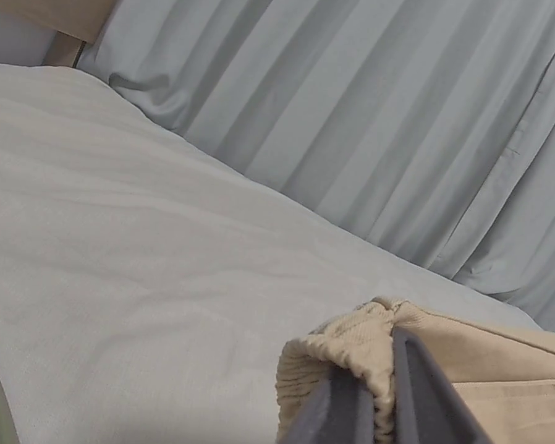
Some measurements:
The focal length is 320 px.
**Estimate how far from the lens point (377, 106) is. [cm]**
The camera is 92.4 cm from point (377, 106).

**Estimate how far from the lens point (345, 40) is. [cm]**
The camera is 85.1 cm from point (345, 40).

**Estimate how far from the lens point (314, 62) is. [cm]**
The camera is 87.6 cm from point (314, 62).

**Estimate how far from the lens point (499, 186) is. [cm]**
The camera is 98.3 cm from point (499, 186).

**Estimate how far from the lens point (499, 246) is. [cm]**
The camera is 109.8 cm from point (499, 246).

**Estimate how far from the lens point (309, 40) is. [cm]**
The camera is 87.6 cm from point (309, 40).

